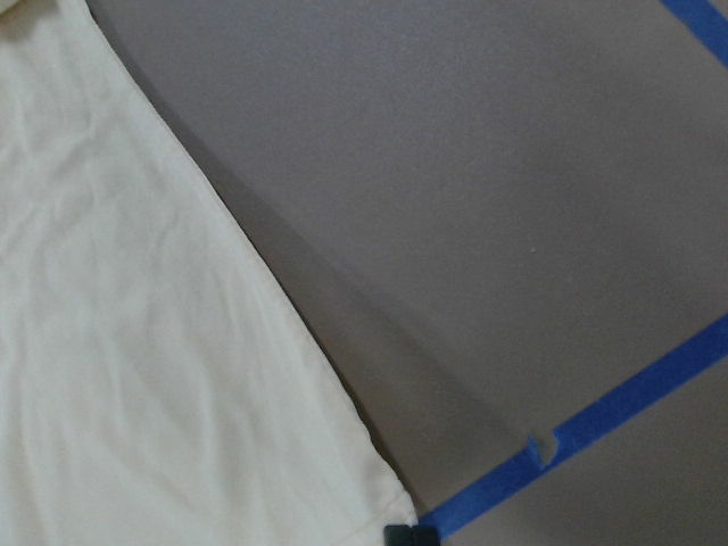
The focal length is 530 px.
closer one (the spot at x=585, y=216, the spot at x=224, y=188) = the spot at x=585, y=216
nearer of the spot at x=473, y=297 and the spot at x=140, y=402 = the spot at x=473, y=297
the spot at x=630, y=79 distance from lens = 7 inches
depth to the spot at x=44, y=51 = 10 inches
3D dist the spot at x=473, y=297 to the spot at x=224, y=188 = 4 inches
